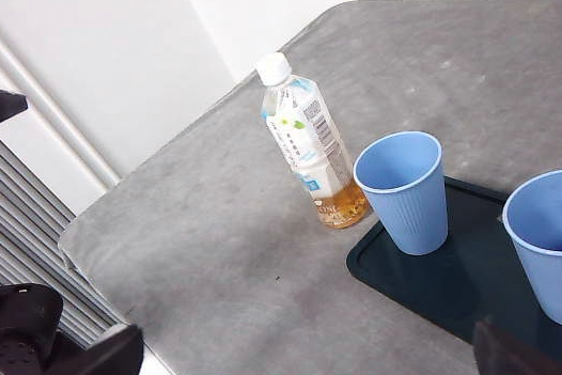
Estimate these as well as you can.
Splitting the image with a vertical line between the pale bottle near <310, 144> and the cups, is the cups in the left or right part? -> right
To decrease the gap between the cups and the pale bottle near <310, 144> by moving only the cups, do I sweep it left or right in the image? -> left
